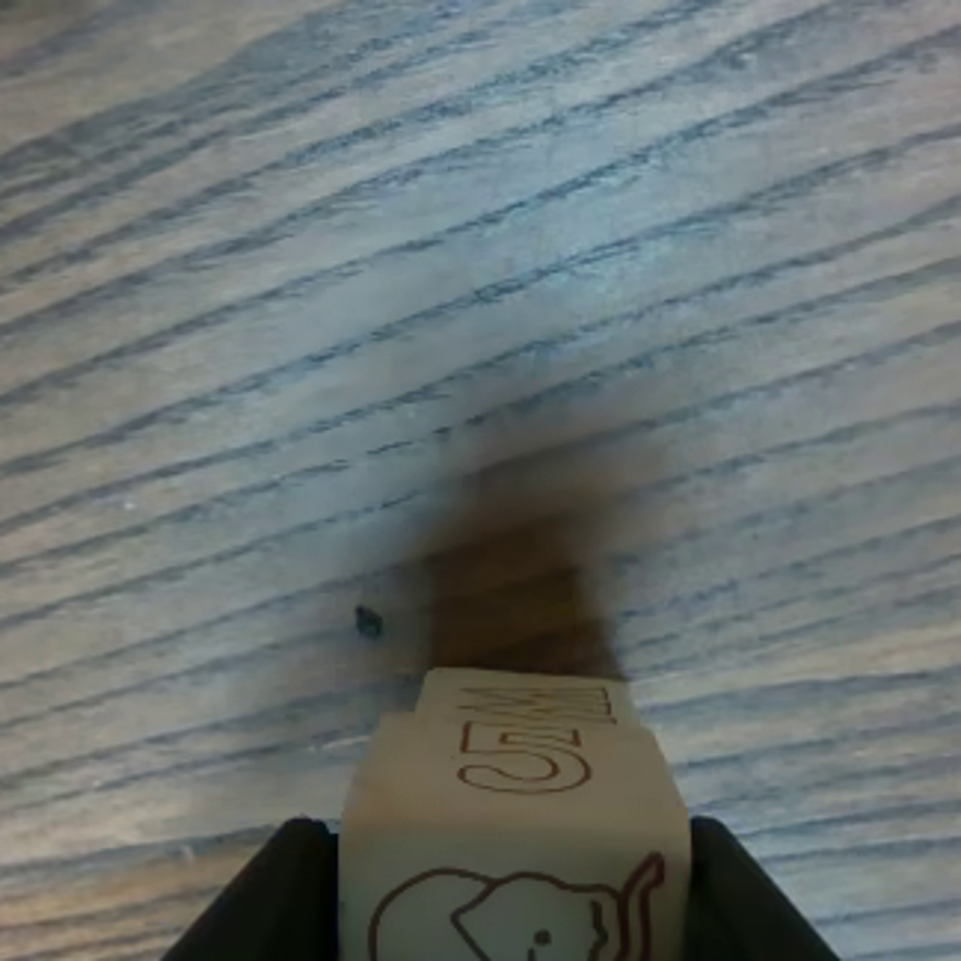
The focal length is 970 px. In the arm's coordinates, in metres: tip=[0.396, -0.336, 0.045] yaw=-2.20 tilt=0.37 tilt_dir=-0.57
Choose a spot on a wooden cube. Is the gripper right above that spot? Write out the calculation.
Wooden cube: at (517, 840)
Where the gripper would land: (468, 876)
Error right in the picture ≈ 0.005 m
Error up in the picture ≈ 0.007 m
Picture right, in the arm's axes = (cos(yaw), sin(yaw)) = (cos(-2.20), sin(-2.20)) = (-0.589, -0.808)
Picture up, in the arm's axes = (-sin(yaw), cos(yaw)) = (0.808, -0.589)
Move = error right × picture right + error up × picture up = 0.005 × (-0.589, -0.808) + 0.007 × (0.808, -0.589) = (0.003, -0.008) m
Goal = tip + move = (0.396, -0.336) + (0.003, -0.008) = (0.399, -0.344) m
Distance to move = √(0.003² + (-0.008)²) = 0.009 m
Lined up (within 0.02 m)? 0.009 < 0.02, so yes
